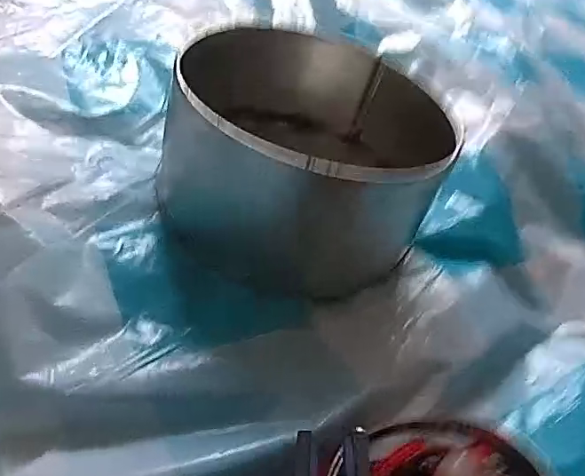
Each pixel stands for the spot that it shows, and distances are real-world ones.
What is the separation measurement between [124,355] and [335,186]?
7.4cm

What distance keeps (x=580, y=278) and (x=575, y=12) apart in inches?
15.49

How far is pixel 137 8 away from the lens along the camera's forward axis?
0.264 meters

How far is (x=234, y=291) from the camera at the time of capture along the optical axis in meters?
0.171

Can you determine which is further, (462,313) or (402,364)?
(462,313)

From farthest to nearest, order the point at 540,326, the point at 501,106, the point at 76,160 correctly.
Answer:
the point at 501,106 → the point at 540,326 → the point at 76,160

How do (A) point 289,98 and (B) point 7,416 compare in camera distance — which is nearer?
(B) point 7,416

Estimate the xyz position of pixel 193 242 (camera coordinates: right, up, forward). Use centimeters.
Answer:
(-3.2, -0.1, 17.5)

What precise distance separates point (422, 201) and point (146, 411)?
0.338 feet

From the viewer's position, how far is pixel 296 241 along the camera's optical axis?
0.162m

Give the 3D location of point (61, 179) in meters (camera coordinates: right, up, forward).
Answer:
(-0.078, 0.021, 0.173)

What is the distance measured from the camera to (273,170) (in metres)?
0.145

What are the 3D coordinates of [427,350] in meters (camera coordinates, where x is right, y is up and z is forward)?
(0.043, -0.035, 0.169)

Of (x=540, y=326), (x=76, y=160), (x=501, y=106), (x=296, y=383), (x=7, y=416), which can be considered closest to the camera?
(x=7, y=416)

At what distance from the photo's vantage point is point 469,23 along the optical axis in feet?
1.110

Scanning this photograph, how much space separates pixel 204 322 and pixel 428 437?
0.073 meters

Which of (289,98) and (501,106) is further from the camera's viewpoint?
(501,106)

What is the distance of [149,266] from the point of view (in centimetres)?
16.7

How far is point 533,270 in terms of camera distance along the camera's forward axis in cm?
21.7

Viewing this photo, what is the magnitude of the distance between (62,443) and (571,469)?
0.160m

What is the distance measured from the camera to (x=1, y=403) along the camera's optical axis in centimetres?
13.0

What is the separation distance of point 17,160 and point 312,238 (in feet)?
0.336

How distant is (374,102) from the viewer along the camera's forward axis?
220 millimetres
